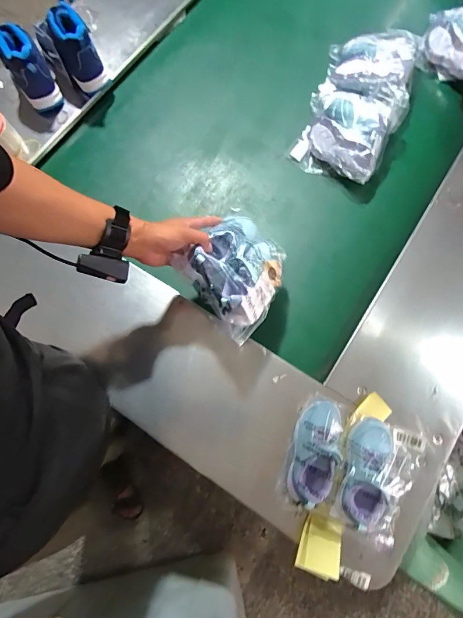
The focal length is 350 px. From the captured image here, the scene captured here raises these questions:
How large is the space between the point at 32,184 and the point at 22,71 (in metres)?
0.482

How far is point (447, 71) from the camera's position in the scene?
85.1 cm

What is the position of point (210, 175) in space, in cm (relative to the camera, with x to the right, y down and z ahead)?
(-4.6, -31.0, 81.8)

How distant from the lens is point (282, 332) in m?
0.701

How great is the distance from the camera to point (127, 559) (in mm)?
1218

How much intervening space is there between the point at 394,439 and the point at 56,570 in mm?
1332

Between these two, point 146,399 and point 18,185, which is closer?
point 18,185

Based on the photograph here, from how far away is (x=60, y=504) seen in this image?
0.443 meters

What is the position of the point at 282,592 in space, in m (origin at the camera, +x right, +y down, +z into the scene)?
(0.173, 0.951, 1.153)

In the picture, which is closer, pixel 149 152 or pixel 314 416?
pixel 314 416

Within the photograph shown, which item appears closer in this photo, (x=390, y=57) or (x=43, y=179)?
(x=43, y=179)

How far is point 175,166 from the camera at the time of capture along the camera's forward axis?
827 mm

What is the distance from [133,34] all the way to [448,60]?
78.5 cm

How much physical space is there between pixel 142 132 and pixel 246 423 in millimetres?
712

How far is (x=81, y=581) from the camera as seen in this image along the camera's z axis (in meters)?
1.195

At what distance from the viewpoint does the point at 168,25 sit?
939mm

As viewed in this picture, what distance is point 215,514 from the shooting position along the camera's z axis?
133.2 centimetres

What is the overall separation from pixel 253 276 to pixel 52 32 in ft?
2.257

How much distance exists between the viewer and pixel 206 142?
867 mm

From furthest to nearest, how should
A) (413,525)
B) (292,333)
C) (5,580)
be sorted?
(5,580) > (292,333) > (413,525)

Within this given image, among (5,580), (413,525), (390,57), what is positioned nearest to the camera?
(413,525)

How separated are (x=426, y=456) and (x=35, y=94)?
108.5cm

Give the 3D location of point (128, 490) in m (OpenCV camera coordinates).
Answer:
(-0.352, 0.624, 1.208)
